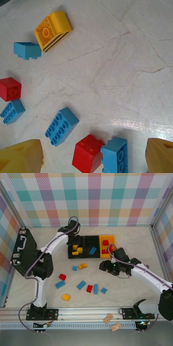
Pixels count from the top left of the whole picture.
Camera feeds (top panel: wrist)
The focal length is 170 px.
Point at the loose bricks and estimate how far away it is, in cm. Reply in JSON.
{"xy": [62, 125], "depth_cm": 25.6}
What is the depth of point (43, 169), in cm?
35.6
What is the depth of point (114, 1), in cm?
19.4
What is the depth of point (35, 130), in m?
0.34
